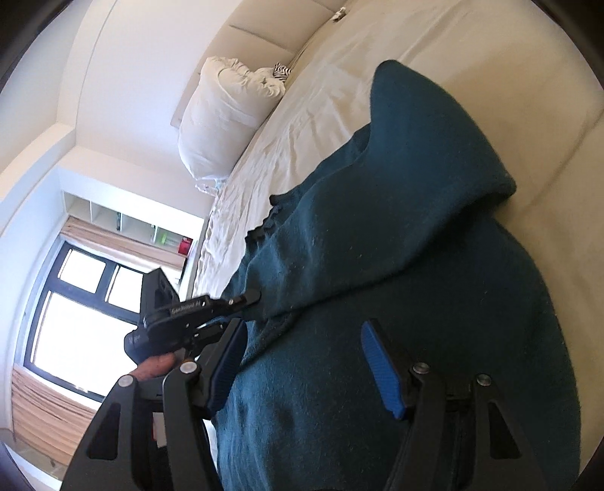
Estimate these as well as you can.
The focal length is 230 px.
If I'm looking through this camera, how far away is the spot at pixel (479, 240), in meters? 0.094 m
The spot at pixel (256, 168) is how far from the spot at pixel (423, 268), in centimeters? 61.5 cm
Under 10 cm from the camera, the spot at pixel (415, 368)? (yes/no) yes
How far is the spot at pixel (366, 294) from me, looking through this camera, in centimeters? 15.7 cm
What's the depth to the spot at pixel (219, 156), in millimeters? 1022 mm
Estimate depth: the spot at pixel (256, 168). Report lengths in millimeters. 631 mm
